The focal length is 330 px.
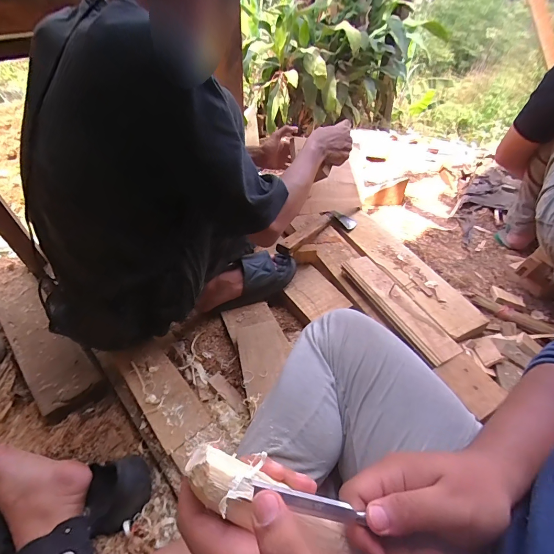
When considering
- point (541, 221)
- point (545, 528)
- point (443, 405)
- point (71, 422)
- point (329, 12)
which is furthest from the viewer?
point (329, 12)

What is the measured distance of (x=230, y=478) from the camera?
0.211 meters

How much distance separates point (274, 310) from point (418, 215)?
2.104 feet

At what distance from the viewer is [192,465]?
0.702 ft

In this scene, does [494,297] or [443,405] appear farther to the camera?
[494,297]

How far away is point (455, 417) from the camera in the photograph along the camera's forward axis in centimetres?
49.9

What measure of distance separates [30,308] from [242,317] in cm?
56.4

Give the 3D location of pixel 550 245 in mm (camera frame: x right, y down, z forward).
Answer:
(614, -70, 747)

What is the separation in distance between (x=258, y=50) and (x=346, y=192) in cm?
105.6

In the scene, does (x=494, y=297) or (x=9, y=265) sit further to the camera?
(x=9, y=265)

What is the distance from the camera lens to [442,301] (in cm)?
83.0

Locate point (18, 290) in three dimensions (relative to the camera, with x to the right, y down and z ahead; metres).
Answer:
(-0.722, 0.037, 0.928)

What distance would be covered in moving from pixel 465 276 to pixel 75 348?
1.035 meters

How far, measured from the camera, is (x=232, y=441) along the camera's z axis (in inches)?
24.51

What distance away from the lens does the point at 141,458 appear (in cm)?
63.7

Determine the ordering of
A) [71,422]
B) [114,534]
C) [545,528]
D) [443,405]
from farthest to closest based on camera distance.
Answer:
[71,422]
[114,534]
[443,405]
[545,528]

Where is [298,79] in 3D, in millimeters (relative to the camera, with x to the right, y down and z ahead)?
(103, -956, 1605)

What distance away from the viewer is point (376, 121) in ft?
6.996

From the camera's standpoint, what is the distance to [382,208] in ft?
3.800

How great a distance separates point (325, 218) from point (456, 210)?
1.602ft

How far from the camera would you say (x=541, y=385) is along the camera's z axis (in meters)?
0.343

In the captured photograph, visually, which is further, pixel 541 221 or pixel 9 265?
pixel 9 265

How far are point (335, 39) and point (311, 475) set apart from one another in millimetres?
1946
